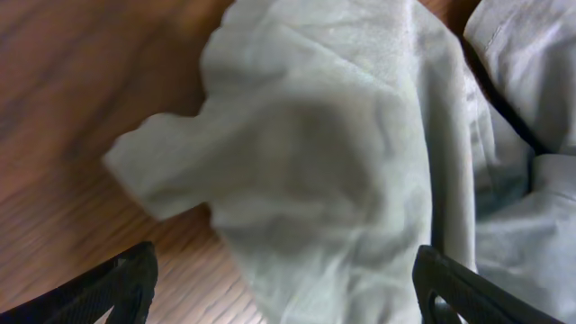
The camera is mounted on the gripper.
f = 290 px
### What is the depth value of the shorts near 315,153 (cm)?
About 10.5 centimeters

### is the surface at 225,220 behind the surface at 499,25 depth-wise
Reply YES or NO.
NO

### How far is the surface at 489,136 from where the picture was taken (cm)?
About 14.5 centimeters

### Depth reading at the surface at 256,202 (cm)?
About 11.7 centimeters

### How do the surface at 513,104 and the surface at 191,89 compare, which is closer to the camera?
The surface at 191,89

